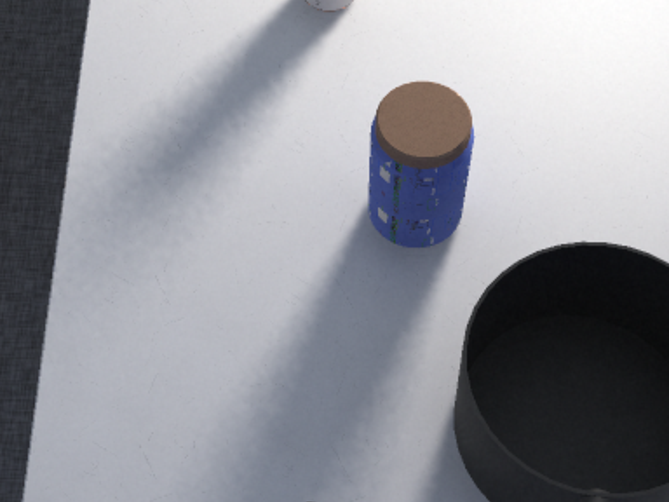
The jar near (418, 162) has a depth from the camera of 95.6cm.
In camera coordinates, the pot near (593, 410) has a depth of 99.1cm.
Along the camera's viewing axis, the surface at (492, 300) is 94.3cm out.
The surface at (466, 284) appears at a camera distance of 105.2cm.
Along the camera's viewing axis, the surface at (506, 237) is 107.4cm out.
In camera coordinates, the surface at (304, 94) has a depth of 114.9cm.
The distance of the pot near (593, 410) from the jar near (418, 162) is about 24.2cm.
